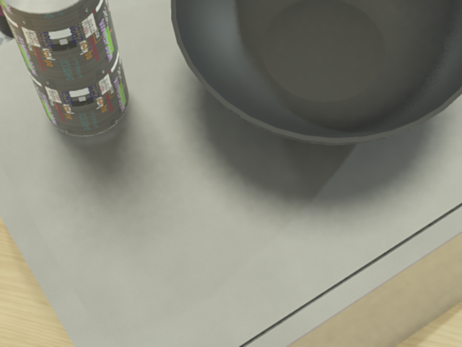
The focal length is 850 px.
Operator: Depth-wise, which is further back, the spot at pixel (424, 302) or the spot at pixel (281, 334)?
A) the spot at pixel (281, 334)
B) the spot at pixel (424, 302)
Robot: B)
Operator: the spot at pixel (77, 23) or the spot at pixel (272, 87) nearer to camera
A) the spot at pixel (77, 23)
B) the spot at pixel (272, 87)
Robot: A)
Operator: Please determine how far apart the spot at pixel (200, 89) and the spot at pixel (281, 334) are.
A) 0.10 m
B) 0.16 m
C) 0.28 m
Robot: B)
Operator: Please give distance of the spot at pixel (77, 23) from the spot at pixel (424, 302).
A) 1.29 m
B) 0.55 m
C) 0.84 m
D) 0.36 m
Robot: D)
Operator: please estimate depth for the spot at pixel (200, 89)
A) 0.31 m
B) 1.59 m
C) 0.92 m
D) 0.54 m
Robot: D)
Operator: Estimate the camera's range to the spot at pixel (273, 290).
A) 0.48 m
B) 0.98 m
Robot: A)
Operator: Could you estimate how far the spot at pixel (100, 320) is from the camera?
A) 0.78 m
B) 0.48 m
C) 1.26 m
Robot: B)
